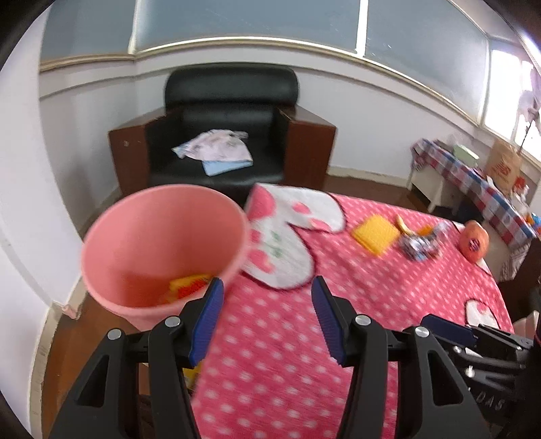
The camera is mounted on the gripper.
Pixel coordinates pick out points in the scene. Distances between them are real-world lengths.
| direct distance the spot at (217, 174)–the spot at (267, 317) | 65 centimeters |
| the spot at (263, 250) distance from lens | 26 centimeters |
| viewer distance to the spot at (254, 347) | 17 centimeters |
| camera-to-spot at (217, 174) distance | 74 centimeters |
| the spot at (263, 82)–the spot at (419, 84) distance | 124 centimeters |
